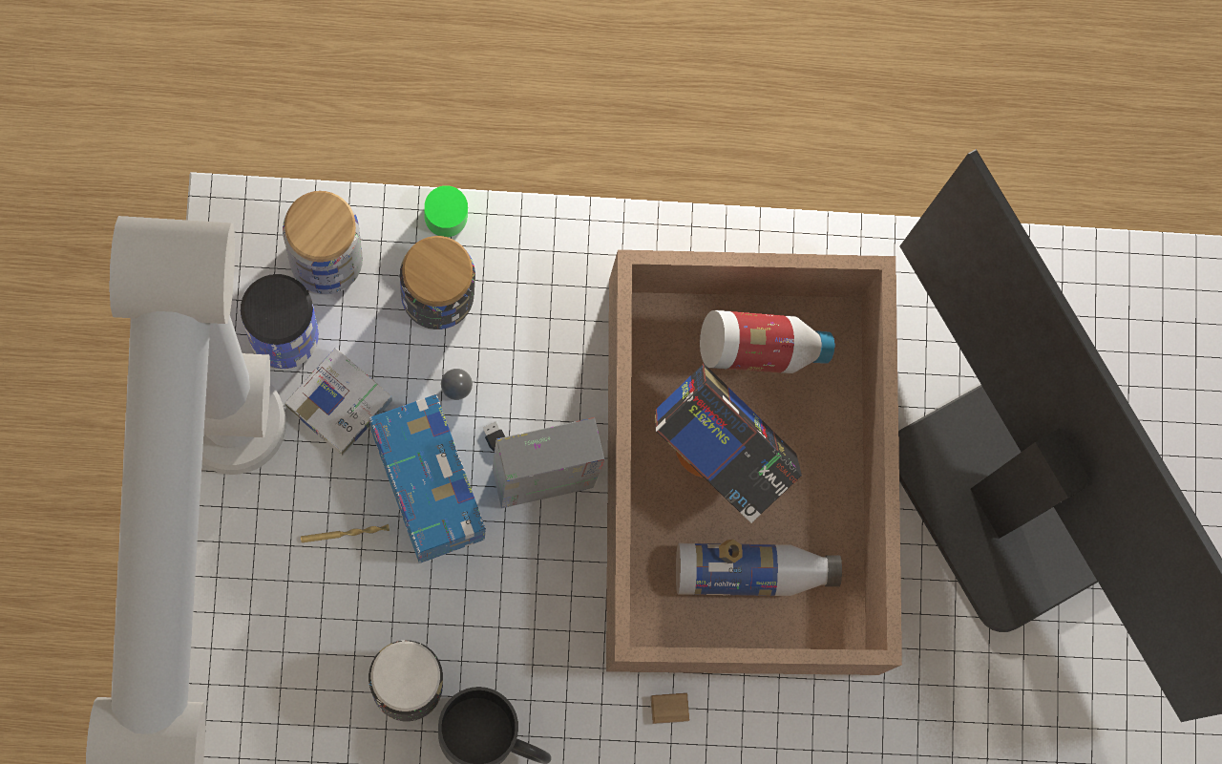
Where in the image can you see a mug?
(482, 730)

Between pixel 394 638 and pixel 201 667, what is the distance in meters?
0.181

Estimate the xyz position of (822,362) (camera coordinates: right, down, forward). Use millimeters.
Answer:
(198, -18, 2370)

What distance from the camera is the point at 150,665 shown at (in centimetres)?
189.2

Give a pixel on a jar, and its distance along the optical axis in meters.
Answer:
(323, 242), 2.306 meters

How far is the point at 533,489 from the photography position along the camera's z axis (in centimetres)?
233.3

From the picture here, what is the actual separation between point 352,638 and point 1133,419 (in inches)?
30.81

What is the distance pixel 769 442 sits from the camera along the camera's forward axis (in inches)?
90.09

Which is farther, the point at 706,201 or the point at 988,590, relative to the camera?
the point at 706,201

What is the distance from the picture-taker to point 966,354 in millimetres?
2323

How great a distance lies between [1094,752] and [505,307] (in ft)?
2.313

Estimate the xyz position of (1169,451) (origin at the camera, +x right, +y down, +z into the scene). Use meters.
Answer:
(0.545, 0.067, 2.466)

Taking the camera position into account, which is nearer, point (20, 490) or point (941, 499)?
point (941, 499)

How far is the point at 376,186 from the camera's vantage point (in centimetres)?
246.3

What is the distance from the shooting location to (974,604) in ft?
7.925

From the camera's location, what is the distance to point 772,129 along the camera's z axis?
11.263 feet

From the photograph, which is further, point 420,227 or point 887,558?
point 420,227

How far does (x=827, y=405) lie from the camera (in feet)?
8.033

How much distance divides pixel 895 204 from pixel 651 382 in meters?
1.070
